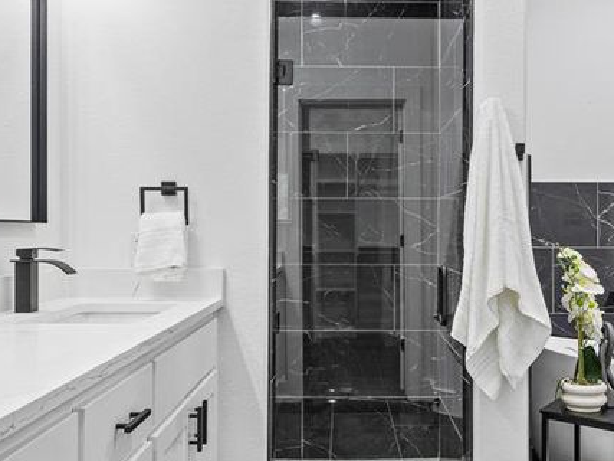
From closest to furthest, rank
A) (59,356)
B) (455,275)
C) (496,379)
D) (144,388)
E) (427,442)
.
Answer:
1. (59,356)
2. (144,388)
3. (496,379)
4. (455,275)
5. (427,442)

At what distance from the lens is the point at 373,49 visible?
3.34 meters

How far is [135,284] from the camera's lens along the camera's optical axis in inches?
92.1

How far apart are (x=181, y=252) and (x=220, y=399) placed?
21.2 inches

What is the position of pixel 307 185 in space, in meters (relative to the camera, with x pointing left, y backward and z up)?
(-0.01, -3.44, 0.23)

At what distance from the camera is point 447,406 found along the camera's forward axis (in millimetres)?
2926

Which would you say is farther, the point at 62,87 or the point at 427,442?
the point at 427,442

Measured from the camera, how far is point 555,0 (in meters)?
3.59

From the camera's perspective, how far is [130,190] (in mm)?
2368

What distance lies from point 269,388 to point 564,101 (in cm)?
236

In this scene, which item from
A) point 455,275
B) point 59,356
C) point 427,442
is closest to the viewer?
point 59,356

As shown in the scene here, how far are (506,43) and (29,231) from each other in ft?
5.67

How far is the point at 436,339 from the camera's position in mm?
3240

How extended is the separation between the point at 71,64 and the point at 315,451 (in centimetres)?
212

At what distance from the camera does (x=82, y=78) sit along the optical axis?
240 cm

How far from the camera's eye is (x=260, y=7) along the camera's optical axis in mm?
2344

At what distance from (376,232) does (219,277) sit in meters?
1.31

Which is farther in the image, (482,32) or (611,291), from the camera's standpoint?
(611,291)

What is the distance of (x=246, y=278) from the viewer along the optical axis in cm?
232

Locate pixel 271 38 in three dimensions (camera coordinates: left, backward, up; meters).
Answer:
(0.12, -2.34, 0.67)

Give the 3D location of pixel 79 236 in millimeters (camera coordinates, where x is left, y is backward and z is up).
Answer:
(802, -2384, -27)

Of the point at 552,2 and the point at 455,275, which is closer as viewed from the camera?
the point at 455,275

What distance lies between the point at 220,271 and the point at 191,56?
762 millimetres
